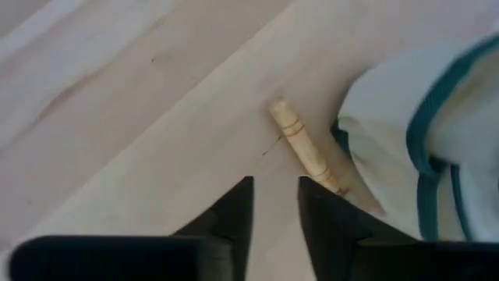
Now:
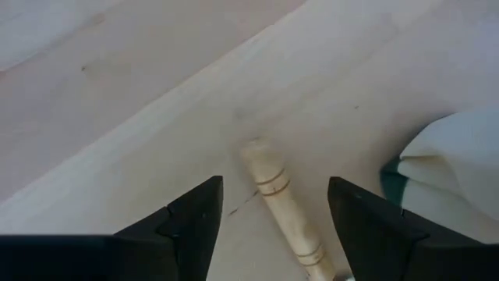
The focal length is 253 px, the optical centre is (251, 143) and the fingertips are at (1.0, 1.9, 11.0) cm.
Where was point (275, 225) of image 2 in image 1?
[295, 157]
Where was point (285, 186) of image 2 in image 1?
[301, 128]
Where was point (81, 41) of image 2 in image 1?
[150, 40]
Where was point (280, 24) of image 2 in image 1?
[282, 15]
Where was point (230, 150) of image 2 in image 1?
[260, 107]
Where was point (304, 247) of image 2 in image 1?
[317, 169]
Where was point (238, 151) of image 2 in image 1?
[267, 107]
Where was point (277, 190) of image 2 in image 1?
[296, 131]
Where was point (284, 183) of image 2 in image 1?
[300, 127]
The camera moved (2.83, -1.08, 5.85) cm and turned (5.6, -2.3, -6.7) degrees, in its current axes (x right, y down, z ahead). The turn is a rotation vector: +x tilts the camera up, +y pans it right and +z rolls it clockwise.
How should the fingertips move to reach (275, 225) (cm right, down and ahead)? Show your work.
In image 1: (295, 157)
Lens distortion: small
Corrected for the turn = (295, 157) rotated by (-5.6, 2.3, 6.7) degrees = (303, 188)
Shift in y = 188 - 225 = -37 px
Pixels from centre = 188 - 143 = 45 px
Depth = (focal length * move down - pixels from centre * move ahead) / shift = (253 * (-1.08) - 45 * 5.85) / (-37) = (-273.24 - 263.25) / (-37) = -536.49 / (-37) = 14.5 cm
Right of the camera = (x - centre x) * depth / focal length = (275 - 251) * 14.5 / 253 = 1.4 cm
Down from the camera = (y - centre y) * depth / focal length = (225 - 143) * 14.5 / 253 = 4.7 cm
From the fingertips = (right, down, depth) - fingertips = (1.4, 4.7, 14.5) - (1.0, 1.9, 11.0) = (0.4, 2.8, 3.5) cm
Between the fingers? no
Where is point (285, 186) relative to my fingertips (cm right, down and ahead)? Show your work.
In image 1: (301, 128)
Lens distortion: small
Corrected for the turn = (301, 128) rotated by (-5.6, 2.3, 6.7) degrees = (312, 159)
Shift in x = 312 - 285 = 27 px
Pixels from centre = 312 - 251 = 61 px
Depth = (focal length * move right - pixels from centre * move ahead) / shift = (253 * 2.83 - 61 * 5.85) / 27 = (715.99 - 356.85) / 27 = 359.14 / 27 = 13.3 cm
Right of the camera = (x - centre x) * depth / focal length = (285 - 251) * 13.3 / 253 = 1.8 cm
Down from the camera = (y - centre y) * depth / focal length = (186 - 143) * 13.3 / 253 = 2.3 cm
From the fingertips = (right, down, depth) - fingertips = (1.8, 2.3, 13.3) - (1.0, 1.9, 11.0) = (0.8, 0.4, 2.3) cm
Between the fingers? no
